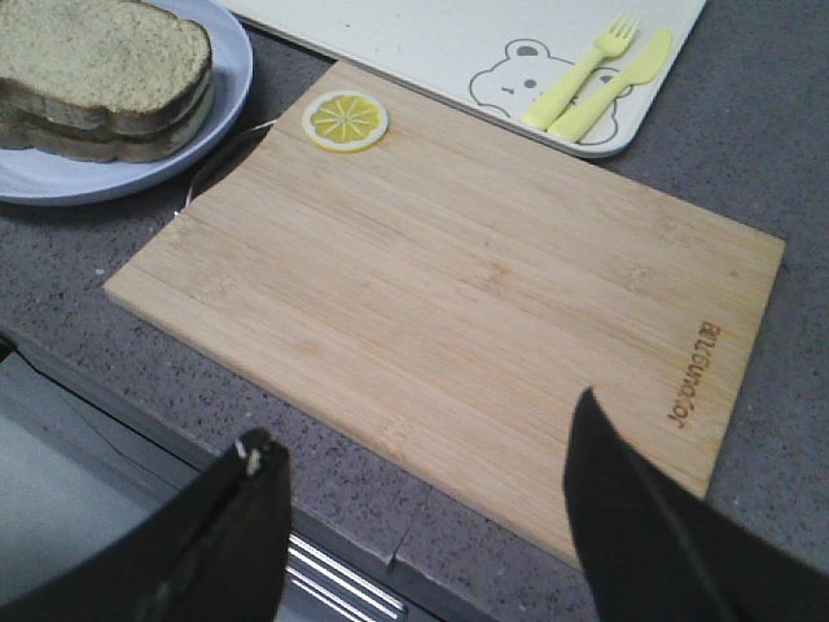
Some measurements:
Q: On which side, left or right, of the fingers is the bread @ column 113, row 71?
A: left
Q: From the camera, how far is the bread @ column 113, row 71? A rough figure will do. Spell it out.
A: forty centimetres
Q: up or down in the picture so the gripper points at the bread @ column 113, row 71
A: up
